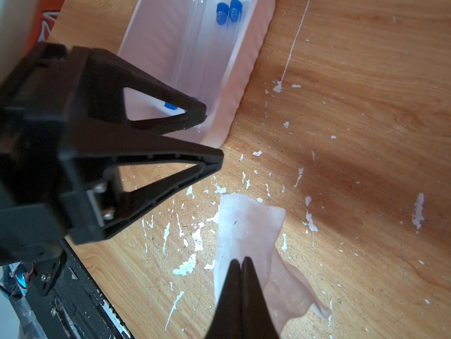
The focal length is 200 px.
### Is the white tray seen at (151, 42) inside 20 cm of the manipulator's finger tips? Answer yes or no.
no

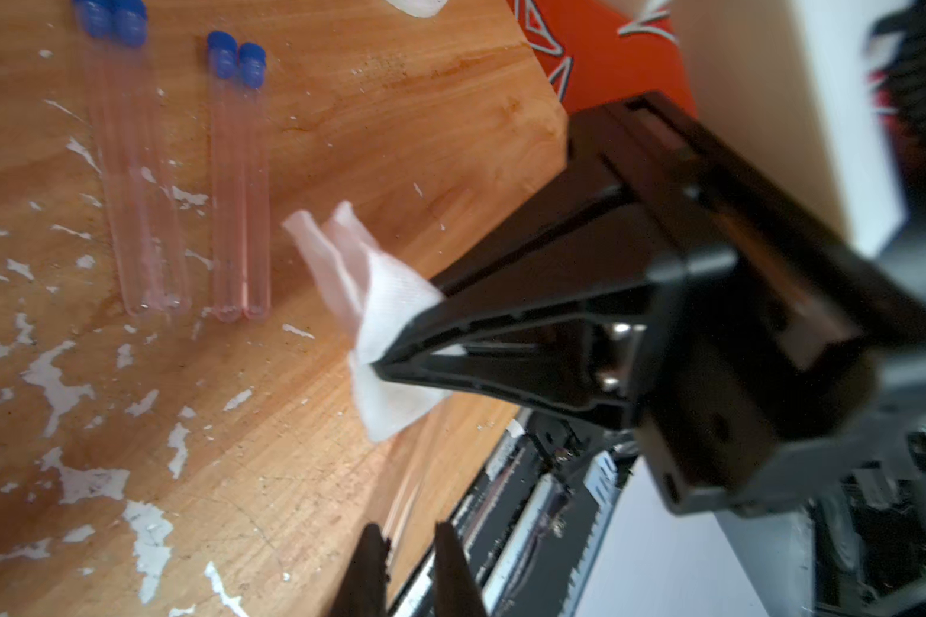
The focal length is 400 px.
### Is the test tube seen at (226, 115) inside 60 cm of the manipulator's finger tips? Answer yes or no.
yes

